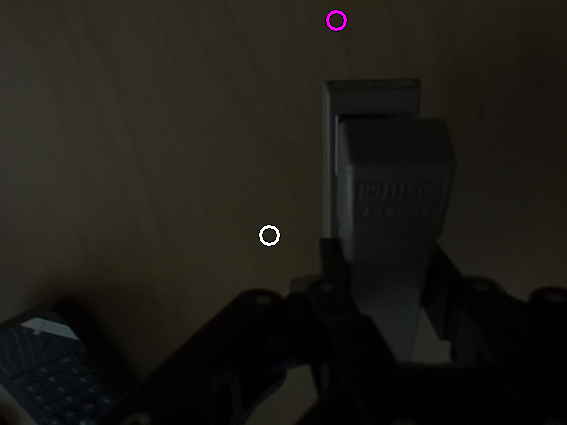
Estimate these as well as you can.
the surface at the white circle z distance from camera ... 0.23 m
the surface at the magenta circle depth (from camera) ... 0.19 m
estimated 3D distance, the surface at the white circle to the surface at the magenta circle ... 0.11 m
